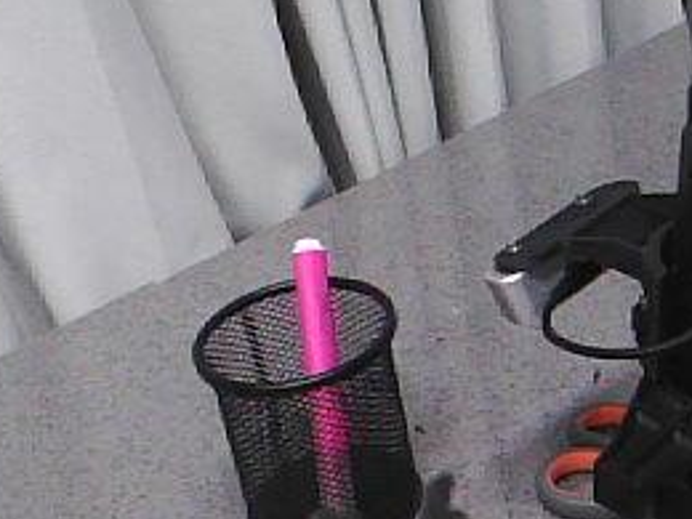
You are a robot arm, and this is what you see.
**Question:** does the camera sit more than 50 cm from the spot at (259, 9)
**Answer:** Yes.

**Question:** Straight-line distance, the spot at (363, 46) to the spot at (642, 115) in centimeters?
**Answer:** 21.1 cm or so.

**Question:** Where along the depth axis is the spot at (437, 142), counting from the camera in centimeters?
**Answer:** Roughly 99.6 cm from the viewpoint.

